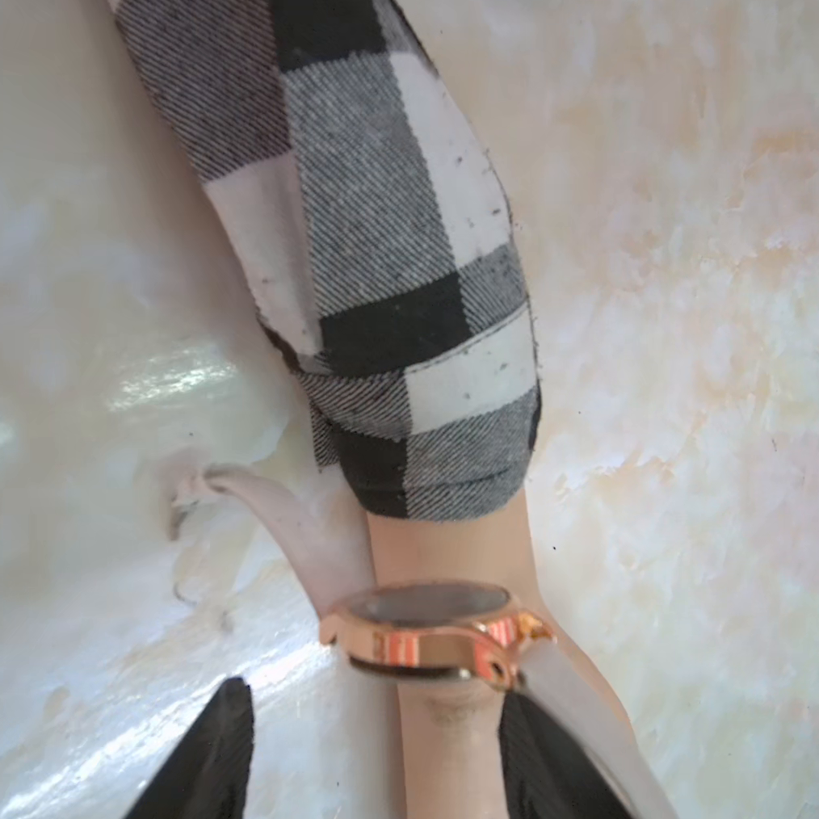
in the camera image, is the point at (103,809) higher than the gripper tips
no
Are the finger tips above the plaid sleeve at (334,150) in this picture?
no
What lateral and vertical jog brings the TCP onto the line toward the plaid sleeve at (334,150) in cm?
left: 0.9cm / up: 8.1cm
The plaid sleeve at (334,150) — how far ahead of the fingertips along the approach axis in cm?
roughly 4.1cm
